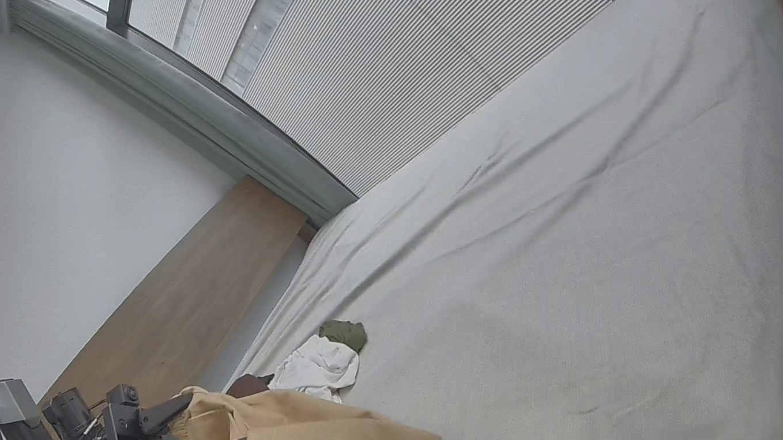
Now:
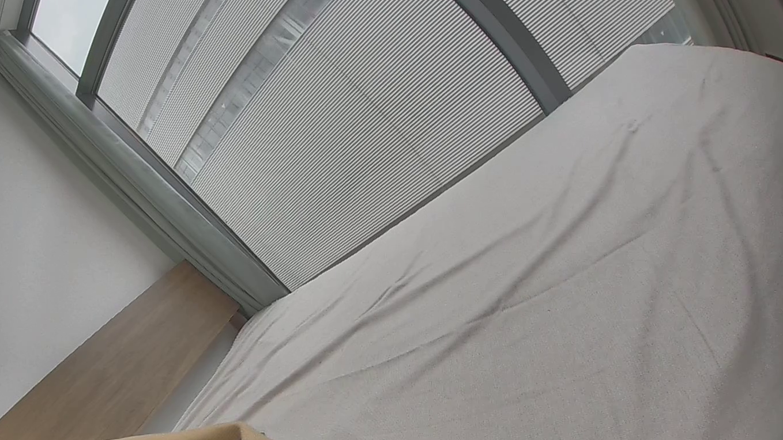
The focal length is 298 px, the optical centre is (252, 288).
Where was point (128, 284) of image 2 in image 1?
[192, 205]
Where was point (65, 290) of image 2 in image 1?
[131, 218]
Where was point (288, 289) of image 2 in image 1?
[357, 195]
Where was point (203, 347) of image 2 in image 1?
[276, 260]
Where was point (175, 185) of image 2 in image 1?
[228, 99]
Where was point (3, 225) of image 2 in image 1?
[58, 167]
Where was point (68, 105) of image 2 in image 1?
[102, 38]
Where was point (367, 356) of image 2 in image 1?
[469, 231]
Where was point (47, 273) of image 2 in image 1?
[110, 205]
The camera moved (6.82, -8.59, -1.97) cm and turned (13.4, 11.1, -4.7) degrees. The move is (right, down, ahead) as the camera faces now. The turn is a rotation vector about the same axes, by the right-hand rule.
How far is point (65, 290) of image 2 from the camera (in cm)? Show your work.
Match in image 1: (131, 218)
Lens distortion: too large to triangulate
Estimated depth: about 116.4 cm
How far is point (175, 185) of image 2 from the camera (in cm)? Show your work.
Match in image 1: (228, 99)
Lens distortion: too large to triangulate
Estimated depth: about 144.8 cm
